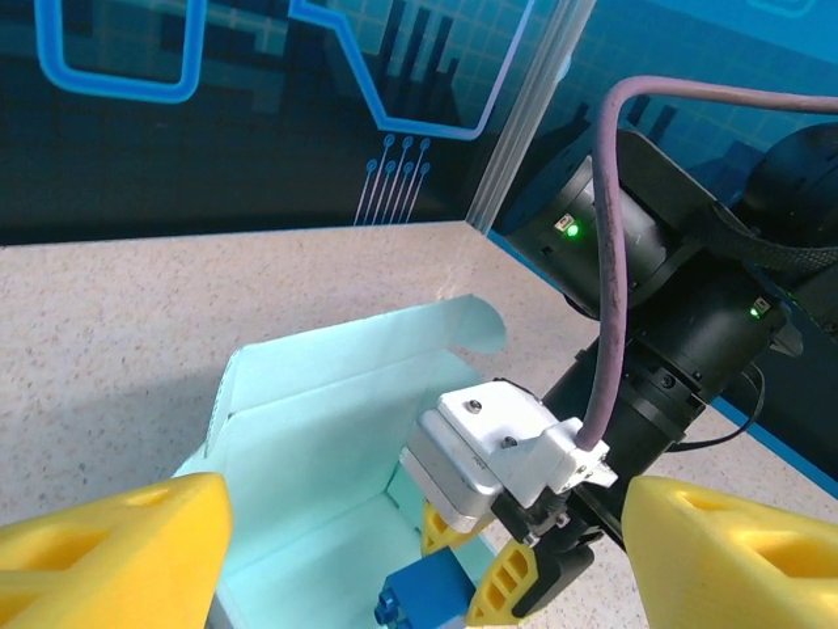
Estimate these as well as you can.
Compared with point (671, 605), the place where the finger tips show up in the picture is higher.
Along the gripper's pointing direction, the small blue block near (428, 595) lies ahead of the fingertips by 9 cm.
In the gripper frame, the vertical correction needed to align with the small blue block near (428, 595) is 16 cm down.
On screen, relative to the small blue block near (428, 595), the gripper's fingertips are higher.
